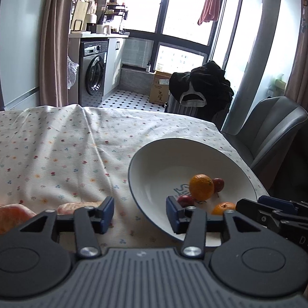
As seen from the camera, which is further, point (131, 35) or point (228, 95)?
point (131, 35)

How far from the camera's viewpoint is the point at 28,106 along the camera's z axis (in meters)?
0.859

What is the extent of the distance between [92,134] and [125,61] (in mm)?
2633

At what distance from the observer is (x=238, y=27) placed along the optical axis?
4.262 ft

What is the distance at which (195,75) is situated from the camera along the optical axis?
1.084 m

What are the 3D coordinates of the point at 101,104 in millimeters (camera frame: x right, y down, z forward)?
(-643, -617, 2084)

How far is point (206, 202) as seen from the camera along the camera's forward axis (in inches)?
10.28

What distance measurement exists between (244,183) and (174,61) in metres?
2.646

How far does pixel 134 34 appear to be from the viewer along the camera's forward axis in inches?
88.36

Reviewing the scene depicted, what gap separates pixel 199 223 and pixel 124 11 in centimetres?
284.1

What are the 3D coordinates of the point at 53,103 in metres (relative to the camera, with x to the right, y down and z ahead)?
(-0.685, -0.350, 1.035)

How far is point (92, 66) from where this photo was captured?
1.504 m

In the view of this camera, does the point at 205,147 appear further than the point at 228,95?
No

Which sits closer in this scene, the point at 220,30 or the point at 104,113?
the point at 104,113

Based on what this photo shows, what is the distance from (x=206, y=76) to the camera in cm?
104.8

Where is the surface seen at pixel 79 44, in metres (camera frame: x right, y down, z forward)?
(-0.609, -0.930, 1.186)

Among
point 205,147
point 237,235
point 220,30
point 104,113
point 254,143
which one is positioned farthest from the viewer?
point 220,30

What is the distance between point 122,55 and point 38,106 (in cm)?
184.4

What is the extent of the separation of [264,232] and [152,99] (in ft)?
8.118

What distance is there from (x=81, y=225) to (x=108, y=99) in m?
2.388

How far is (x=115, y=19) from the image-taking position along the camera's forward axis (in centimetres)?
199.4

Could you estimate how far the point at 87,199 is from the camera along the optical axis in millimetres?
224

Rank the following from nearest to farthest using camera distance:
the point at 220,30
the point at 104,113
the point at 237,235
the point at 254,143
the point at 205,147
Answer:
the point at 237,235
the point at 205,147
the point at 104,113
the point at 254,143
the point at 220,30
